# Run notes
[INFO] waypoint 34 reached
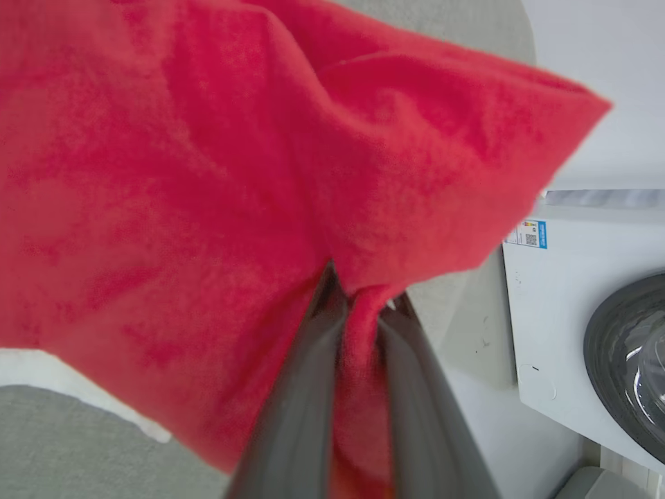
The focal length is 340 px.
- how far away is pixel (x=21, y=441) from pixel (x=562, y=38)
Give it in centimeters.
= 66.7
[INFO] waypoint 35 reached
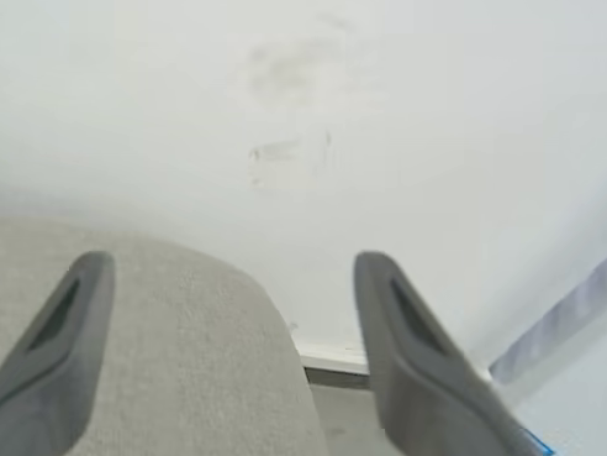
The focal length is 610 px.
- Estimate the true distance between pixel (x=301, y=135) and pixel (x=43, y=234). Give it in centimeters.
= 29.9
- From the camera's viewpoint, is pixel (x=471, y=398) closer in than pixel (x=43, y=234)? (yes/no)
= yes
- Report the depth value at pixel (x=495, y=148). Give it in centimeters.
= 68.9
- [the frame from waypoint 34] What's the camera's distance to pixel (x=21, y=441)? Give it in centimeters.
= 13.8
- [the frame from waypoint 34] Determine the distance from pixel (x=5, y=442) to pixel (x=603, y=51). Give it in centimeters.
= 69.2
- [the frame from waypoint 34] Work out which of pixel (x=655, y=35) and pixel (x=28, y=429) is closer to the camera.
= pixel (x=28, y=429)
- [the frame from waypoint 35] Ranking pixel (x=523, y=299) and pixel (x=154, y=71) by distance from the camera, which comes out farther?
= pixel (x=523, y=299)
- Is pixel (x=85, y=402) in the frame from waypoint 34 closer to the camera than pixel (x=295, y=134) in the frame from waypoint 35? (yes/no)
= yes
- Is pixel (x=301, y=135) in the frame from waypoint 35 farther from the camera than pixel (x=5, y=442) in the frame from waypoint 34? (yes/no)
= yes
